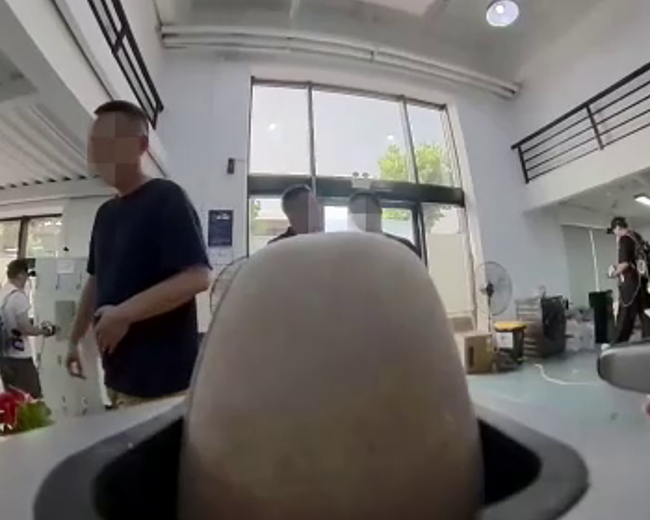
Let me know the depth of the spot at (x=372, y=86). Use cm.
407.9
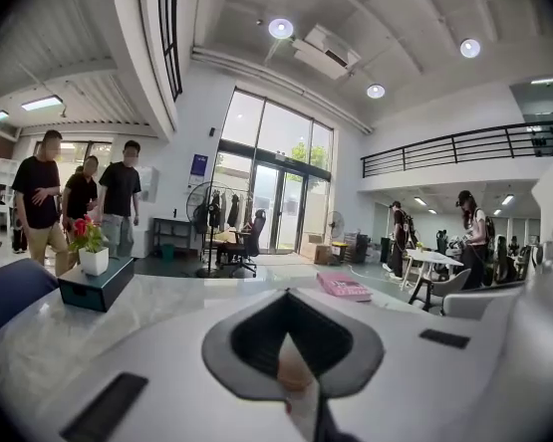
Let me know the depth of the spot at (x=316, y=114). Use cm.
393.1
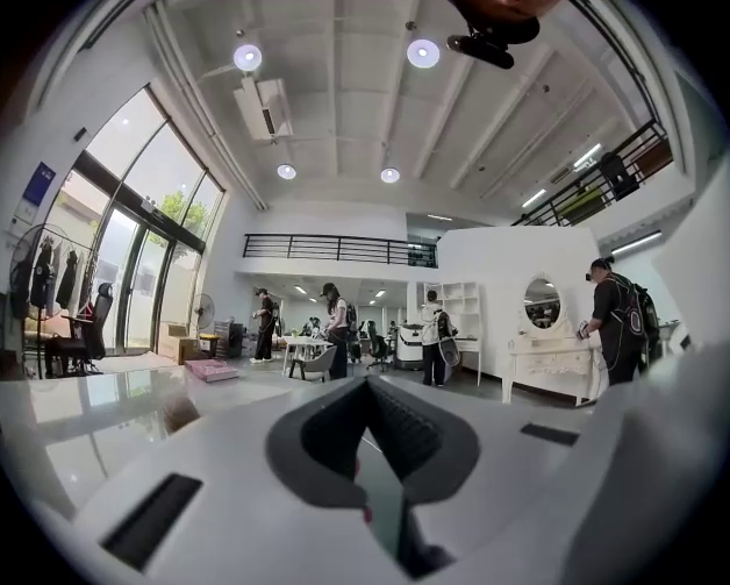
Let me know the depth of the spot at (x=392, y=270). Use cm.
480.2
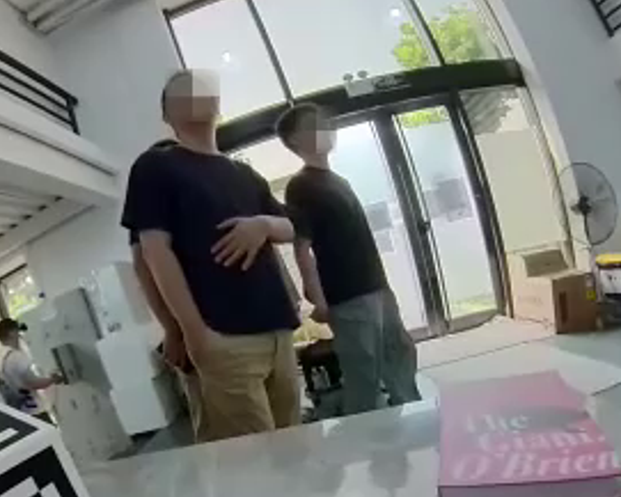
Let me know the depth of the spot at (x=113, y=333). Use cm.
271.0
